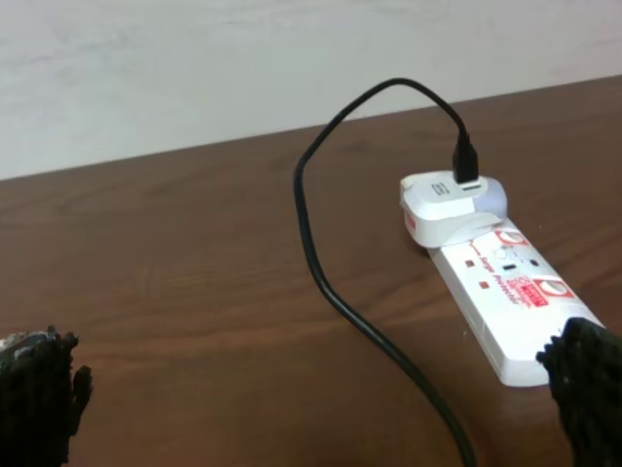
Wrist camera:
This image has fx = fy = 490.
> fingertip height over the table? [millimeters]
173 millimeters.
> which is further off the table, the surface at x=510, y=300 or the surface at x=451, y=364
The surface at x=510, y=300.
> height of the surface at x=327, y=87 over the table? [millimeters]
47 millimeters.
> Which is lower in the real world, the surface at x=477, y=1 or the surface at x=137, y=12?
The surface at x=477, y=1.
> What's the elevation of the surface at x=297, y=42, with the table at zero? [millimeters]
108 millimeters.
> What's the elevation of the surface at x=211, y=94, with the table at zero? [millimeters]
62 millimeters.
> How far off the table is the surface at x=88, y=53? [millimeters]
136 millimeters.
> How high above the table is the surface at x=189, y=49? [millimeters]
120 millimeters.
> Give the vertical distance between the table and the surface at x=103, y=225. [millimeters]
0 millimeters.
